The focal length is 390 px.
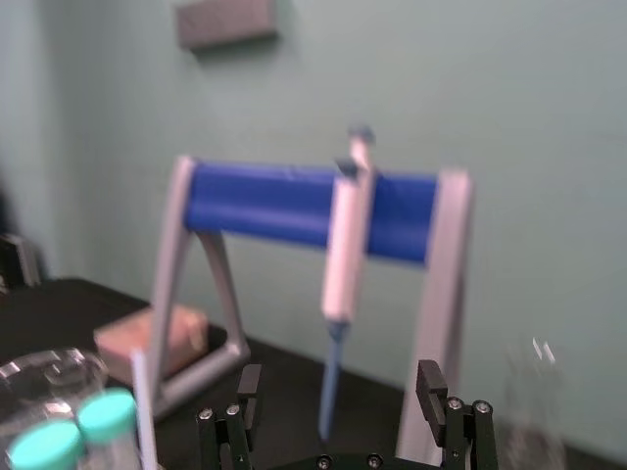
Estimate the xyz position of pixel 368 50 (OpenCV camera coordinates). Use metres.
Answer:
(0.090, -0.332, 0.667)

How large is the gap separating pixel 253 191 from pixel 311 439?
25.8cm

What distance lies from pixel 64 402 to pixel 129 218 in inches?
37.49

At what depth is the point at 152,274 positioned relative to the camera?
3.889ft

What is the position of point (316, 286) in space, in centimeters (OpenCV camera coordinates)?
(-0.1, 9.9, 84.4)

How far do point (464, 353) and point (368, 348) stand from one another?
7.58 inches

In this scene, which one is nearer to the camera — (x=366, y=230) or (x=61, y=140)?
(x=366, y=230)

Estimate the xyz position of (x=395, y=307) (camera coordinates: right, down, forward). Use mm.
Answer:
(153, 131, 755)

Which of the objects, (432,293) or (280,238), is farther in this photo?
(280,238)

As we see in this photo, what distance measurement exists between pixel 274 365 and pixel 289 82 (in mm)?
545

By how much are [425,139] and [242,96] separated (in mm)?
419

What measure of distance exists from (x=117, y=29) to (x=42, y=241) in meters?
0.982

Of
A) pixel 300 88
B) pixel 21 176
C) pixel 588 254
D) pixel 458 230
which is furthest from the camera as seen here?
pixel 21 176

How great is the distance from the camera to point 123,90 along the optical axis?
105.1 cm

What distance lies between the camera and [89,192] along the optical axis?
127.0 centimetres

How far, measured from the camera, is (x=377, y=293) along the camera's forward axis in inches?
30.27

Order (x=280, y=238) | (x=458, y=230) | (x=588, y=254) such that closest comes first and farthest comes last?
1. (x=458, y=230)
2. (x=280, y=238)
3. (x=588, y=254)

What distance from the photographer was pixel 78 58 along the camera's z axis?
1.127 meters

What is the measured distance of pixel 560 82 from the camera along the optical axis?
1.775 ft

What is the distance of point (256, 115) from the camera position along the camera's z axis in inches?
32.71

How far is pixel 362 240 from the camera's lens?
0.299 metres

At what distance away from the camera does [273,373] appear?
1.649ft

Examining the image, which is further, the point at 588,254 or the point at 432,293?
the point at 588,254
